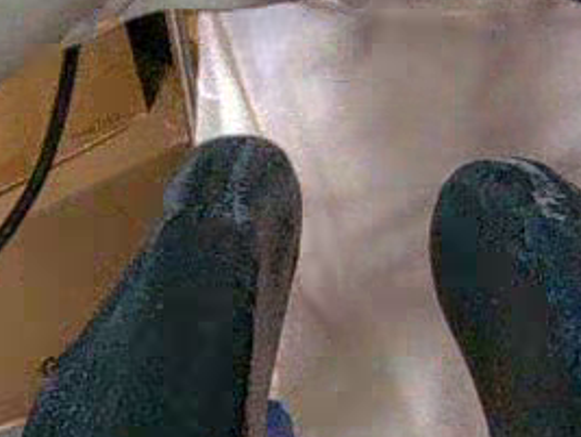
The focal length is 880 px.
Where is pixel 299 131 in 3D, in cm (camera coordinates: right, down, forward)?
(0.4, -4.1, 41.3)

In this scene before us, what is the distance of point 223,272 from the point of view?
7.3 centimetres

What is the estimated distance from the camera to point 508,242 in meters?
0.083

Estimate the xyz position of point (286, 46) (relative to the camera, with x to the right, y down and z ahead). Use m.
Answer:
(-0.002, -0.077, 0.390)

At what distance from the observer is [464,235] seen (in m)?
0.096

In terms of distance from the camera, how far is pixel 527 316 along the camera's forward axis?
0.077 metres

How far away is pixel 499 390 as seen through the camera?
88 mm

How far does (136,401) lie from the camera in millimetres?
63

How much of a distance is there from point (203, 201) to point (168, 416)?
1.04 inches

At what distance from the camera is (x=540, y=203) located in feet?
0.275

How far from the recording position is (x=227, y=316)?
0.227 ft

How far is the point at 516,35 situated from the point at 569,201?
31.9 centimetres

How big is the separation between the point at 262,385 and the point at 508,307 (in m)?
0.024

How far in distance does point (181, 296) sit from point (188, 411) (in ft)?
0.035

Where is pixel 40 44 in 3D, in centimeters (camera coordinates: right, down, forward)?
(-6.1, -4.3, 21.2)

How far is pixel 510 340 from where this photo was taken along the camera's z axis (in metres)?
0.083
